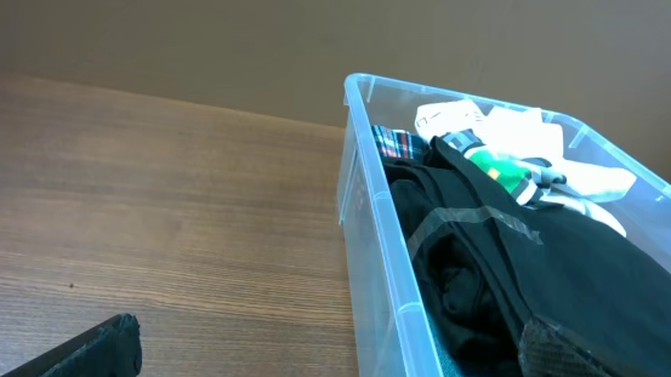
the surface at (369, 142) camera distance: 28.2 cm
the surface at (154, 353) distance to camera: 25.8 cm
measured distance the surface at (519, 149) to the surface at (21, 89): 60.9 cm
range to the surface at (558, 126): 43.3 cm
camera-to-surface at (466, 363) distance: 19.3 cm
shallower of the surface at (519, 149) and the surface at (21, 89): The surface at (519, 149)
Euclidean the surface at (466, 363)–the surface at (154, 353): 19.8 cm
